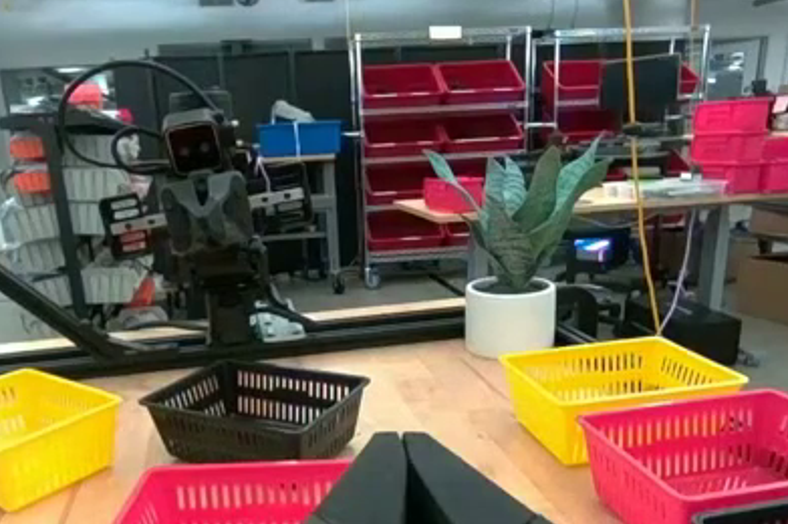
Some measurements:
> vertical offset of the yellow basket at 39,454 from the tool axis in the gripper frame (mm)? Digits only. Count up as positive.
-177
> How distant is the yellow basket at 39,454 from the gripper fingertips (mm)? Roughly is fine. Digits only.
420
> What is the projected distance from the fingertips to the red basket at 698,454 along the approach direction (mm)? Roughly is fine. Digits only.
297
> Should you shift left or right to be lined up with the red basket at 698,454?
right
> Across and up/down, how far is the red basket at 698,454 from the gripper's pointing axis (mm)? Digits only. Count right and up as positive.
[238, -170]
